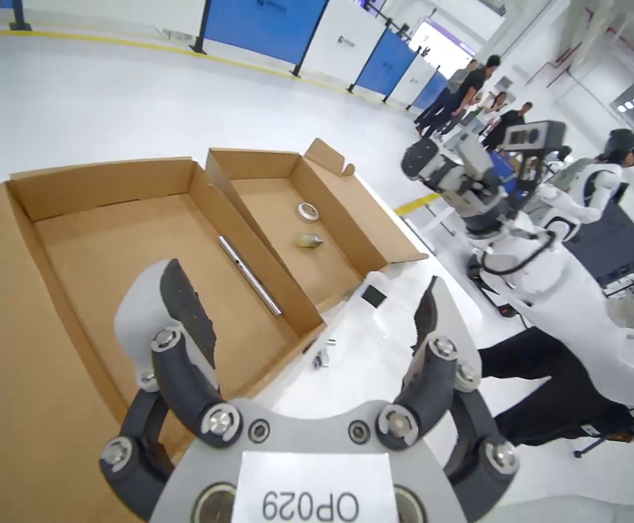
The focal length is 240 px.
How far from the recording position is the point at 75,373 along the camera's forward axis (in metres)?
0.17

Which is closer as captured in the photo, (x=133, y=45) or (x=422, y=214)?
(x=133, y=45)

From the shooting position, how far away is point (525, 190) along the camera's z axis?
1.011ft

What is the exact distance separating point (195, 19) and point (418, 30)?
4.55 metres

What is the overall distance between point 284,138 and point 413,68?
4.10 m

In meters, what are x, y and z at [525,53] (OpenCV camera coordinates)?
(4.260, -4.153, 4.071)

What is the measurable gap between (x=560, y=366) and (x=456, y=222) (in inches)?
107.39

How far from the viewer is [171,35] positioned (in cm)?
217.5

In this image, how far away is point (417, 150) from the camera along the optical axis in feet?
1.17

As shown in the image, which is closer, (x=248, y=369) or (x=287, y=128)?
(x=248, y=369)

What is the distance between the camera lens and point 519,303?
0.36 m

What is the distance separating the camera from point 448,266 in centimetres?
226.9

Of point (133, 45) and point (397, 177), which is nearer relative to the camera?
point (133, 45)

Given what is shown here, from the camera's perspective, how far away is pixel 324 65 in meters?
3.32

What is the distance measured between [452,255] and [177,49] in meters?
3.38

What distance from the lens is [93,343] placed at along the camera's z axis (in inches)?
8.95

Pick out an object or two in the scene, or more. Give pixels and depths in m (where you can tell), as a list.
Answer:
- metal ring (307, 210)
- small brass-coloured fitting (307, 241): 0.446 m

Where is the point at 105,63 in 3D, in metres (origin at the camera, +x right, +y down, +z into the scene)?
(-1.438, -1.432, 1.519)
